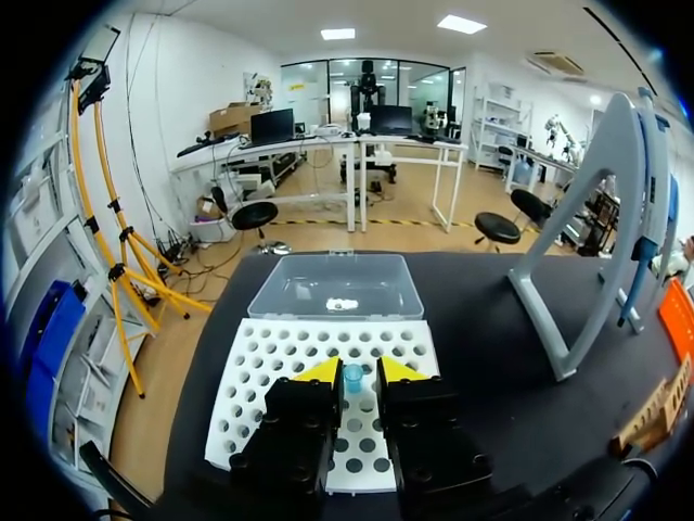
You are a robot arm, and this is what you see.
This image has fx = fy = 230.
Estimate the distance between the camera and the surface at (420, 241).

It's roughly 1.72m from the lens.

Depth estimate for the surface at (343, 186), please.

2.69m.

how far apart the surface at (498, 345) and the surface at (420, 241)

It's about 1.59m.

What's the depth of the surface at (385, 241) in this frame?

About 1.73m from the camera.

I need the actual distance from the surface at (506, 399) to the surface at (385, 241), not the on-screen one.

I'd say 1.61m.

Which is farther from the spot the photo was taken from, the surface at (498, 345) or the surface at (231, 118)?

Looks like the surface at (231, 118).

